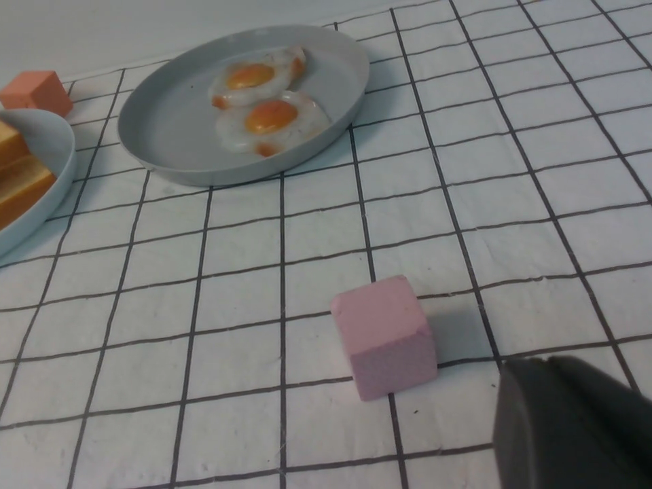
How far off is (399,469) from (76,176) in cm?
32.0

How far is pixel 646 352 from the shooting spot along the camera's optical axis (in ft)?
0.869

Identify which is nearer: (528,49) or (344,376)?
(344,376)

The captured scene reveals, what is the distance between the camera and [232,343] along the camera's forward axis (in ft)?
1.009

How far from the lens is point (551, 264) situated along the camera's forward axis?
0.307 metres

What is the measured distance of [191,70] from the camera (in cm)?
50.3

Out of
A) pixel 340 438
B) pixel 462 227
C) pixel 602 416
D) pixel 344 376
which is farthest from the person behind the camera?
pixel 462 227

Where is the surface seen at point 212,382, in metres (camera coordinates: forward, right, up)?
(0.293, -0.055, -0.067)

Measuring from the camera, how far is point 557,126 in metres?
0.379

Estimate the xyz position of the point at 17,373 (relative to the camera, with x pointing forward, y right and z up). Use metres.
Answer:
(0.319, -0.163, -0.069)

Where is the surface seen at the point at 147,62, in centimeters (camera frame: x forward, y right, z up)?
(55.6, -16.1, 16.5)

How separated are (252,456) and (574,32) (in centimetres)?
36.7

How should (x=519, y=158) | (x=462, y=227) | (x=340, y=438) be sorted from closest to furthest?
(x=340, y=438) < (x=462, y=227) < (x=519, y=158)

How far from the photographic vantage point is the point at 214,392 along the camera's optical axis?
0.946 ft

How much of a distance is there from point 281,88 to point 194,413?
262 millimetres

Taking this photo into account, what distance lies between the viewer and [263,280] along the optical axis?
33.5 cm

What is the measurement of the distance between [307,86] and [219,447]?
285mm

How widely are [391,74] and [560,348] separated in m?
0.256

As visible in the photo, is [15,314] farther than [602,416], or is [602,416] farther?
[15,314]

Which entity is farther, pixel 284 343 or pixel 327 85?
pixel 327 85

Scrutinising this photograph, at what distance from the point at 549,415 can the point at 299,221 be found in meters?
0.278

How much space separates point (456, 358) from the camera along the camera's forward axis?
279 mm

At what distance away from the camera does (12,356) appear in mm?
328
